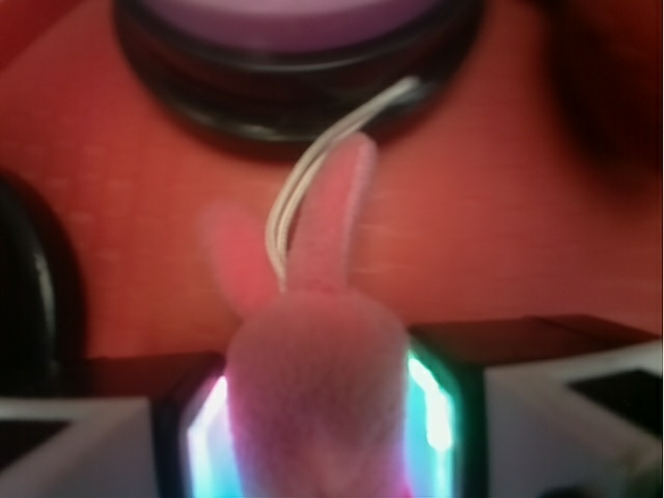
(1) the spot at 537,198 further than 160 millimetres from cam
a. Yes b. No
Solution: b
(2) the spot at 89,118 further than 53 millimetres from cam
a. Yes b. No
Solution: a
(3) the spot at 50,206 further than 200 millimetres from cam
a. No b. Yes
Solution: a
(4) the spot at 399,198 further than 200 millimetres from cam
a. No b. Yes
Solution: a
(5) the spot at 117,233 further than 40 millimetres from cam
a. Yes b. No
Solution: a
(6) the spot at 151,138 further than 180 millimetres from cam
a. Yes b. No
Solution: b
